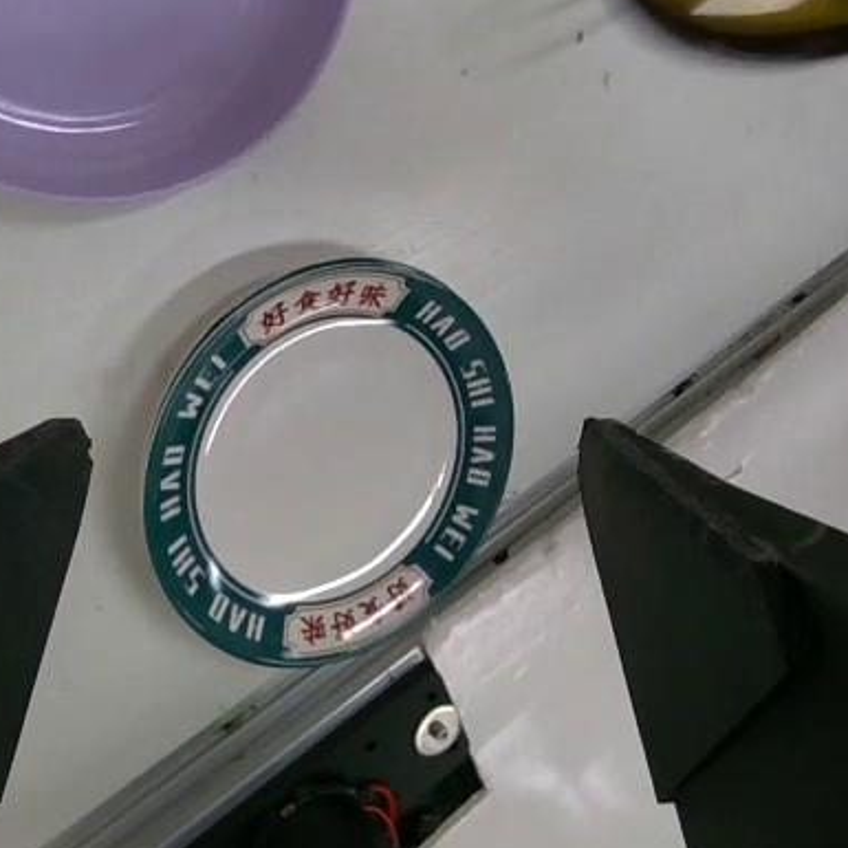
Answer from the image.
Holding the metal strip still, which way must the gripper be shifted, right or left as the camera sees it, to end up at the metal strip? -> Left
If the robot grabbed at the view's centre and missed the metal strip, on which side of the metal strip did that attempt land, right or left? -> Right
